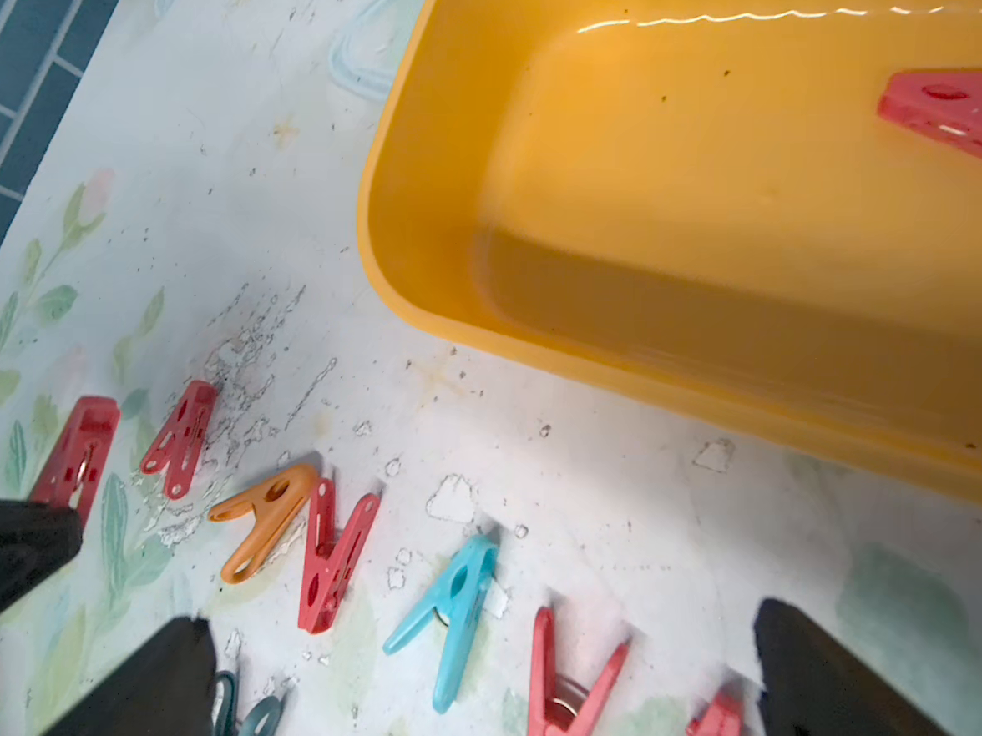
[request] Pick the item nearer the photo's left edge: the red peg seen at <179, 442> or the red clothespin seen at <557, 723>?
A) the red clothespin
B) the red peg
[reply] B) the red peg
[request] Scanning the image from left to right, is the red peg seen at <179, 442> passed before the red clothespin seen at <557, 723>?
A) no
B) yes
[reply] B) yes
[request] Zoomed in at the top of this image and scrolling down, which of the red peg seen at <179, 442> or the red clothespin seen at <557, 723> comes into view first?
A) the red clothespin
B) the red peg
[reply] B) the red peg
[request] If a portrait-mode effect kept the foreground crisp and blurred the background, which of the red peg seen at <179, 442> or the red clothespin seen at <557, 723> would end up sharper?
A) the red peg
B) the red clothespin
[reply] B) the red clothespin
